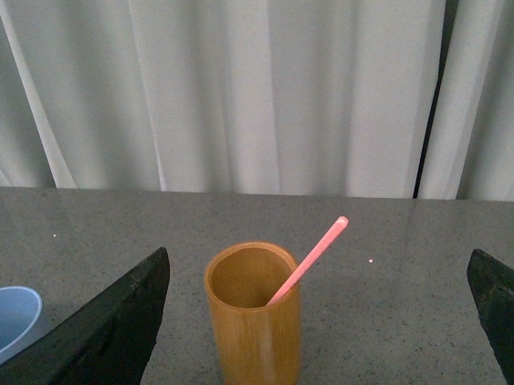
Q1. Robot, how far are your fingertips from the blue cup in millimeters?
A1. 366

